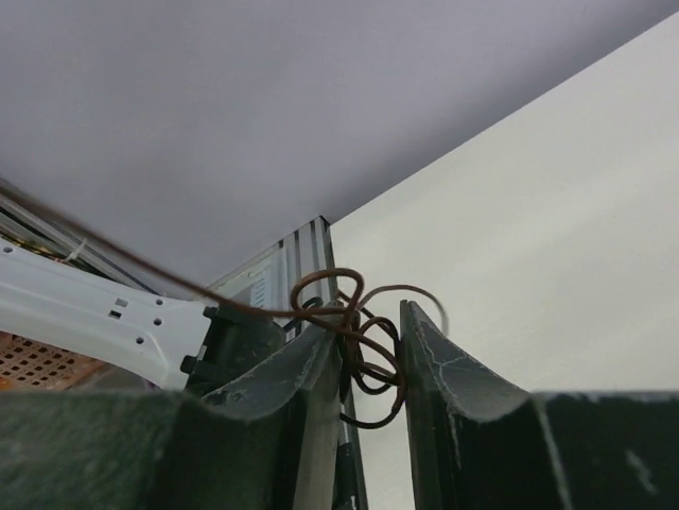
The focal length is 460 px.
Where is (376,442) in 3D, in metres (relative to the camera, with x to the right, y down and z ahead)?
(0.033, 0.165, 0.400)

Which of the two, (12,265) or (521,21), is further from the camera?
(521,21)

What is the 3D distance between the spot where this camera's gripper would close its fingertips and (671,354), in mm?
272

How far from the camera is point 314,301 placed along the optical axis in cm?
56.4

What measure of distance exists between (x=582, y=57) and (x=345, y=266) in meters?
0.410

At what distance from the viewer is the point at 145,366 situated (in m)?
0.353

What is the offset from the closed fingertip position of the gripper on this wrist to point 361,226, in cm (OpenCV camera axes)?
(2.0, -5.5, 46.5)

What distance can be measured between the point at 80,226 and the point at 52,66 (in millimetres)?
220

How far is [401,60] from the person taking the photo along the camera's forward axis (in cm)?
56.2

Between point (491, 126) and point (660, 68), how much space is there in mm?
190

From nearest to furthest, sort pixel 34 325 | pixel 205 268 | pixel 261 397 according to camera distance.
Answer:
pixel 261 397
pixel 34 325
pixel 205 268

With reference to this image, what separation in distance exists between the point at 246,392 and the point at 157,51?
558mm

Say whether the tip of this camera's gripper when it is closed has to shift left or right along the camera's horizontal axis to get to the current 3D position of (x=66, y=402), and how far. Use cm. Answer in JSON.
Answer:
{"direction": "left", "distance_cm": 3.1}

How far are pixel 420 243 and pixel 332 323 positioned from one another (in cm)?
41.5

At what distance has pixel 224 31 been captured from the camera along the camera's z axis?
20.82 inches

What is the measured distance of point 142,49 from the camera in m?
0.534

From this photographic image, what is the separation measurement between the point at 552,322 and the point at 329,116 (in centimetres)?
38.2

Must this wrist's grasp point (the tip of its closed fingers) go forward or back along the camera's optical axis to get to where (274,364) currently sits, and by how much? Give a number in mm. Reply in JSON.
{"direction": "back", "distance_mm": 56}

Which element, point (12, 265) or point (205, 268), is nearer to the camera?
point (12, 265)

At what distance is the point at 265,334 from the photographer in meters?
0.385

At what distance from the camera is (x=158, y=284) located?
74.8cm

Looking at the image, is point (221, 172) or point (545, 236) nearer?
point (545, 236)

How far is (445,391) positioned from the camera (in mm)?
75

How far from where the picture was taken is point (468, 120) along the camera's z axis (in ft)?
2.023

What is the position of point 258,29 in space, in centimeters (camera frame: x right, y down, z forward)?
(-9.2, -25.7, 53.0)

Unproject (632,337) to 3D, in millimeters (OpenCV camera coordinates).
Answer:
(217, 61, 322)

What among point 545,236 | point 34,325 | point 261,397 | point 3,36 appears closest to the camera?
point 261,397
